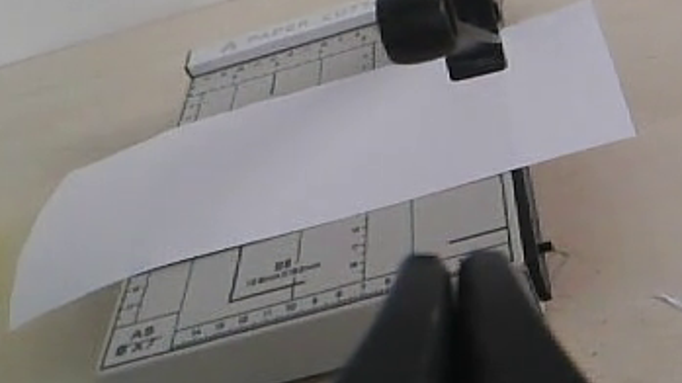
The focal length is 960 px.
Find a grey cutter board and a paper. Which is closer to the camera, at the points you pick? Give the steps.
Grey cutter board: pixel (268, 311), depth ~ 38.0 cm
Paper: pixel (389, 135), depth ~ 44.7 cm
Comparison: 38.0 < 44.7
Answer: grey cutter board
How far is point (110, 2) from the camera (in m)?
0.71
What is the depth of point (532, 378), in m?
0.09
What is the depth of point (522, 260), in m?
0.36
